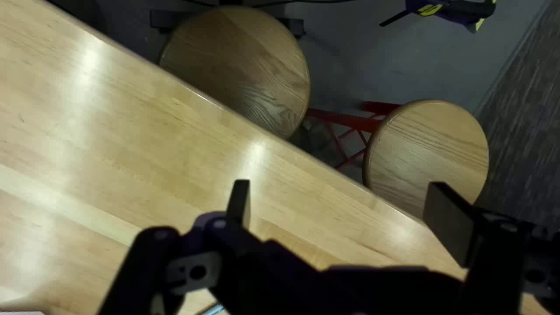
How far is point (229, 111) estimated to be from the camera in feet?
1.248

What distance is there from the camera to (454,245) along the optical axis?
0.135 m

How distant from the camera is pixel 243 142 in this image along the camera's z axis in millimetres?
389

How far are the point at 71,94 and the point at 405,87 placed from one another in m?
1.357

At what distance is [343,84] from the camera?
4.551 ft

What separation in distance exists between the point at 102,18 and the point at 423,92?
4.393 feet

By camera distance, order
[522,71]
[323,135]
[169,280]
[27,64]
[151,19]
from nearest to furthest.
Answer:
[169,280], [27,64], [151,19], [323,135], [522,71]

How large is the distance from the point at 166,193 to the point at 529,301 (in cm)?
57.2

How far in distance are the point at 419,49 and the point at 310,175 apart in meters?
1.258

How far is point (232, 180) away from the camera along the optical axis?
0.395m

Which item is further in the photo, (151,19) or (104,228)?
(151,19)

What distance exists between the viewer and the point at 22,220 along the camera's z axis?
0.368 m

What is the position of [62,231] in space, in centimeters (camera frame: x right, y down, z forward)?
(-25.4, 8.6, 37.6)

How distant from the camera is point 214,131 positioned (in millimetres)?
382

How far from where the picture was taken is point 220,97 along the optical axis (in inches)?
27.30

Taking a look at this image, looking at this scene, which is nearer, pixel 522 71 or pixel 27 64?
pixel 27 64

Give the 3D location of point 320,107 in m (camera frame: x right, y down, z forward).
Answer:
(0.176, -0.216, 1.388)

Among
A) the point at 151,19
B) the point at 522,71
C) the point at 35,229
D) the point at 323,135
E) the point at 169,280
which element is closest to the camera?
the point at 169,280

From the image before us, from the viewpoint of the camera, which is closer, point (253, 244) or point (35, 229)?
point (253, 244)

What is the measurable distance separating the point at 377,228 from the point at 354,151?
983mm

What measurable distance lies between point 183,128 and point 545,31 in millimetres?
1810

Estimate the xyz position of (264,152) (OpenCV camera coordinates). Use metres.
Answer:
(-0.020, -0.007, 0.395)

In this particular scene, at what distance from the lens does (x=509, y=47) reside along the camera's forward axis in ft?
4.820
